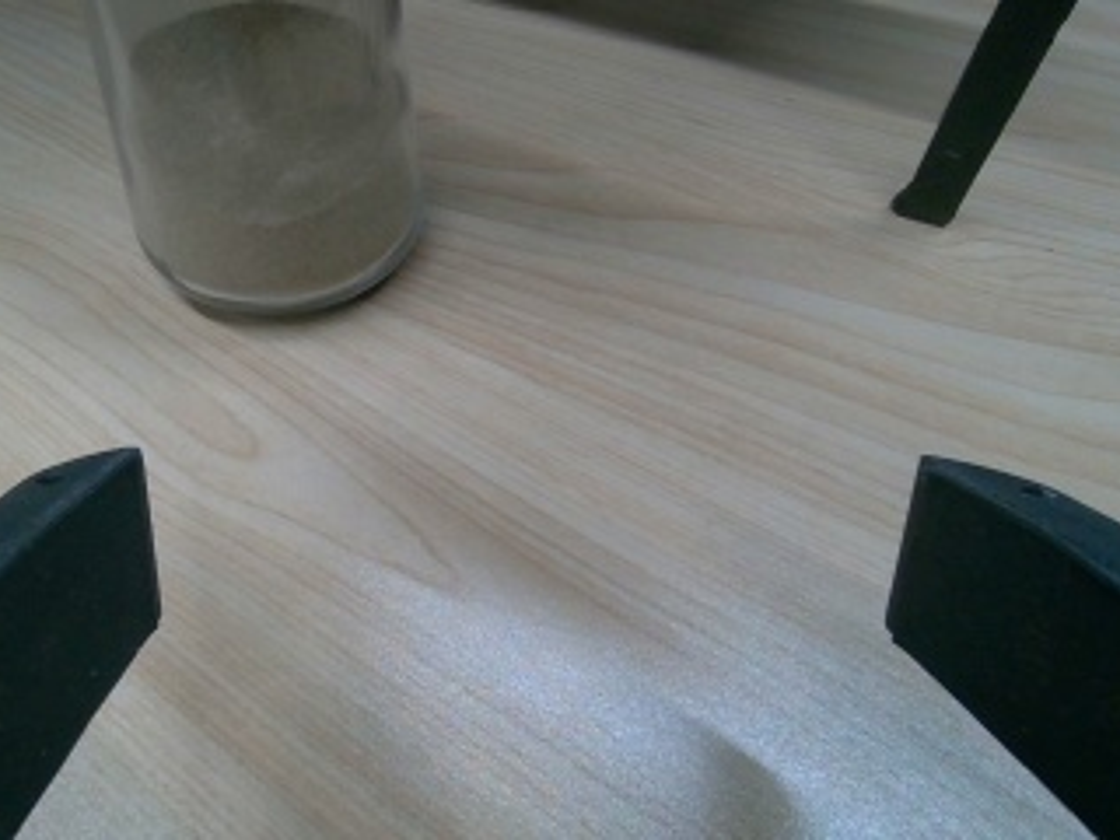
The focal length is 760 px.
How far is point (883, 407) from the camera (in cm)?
15.9
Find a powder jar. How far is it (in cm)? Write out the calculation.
Location: (260, 159)
Endpoints: (122, 166), (411, 135)
Span in pixels = sqrt((411 - 122)**2 + (166 - 135)**2) = 291 px
Physical span ~ 6.4 cm
Distance = focal length * physical span / span in pixels = 760 * 6.4 / 291 = 16.7 cm
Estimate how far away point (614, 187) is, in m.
0.215
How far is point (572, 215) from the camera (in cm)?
20.6
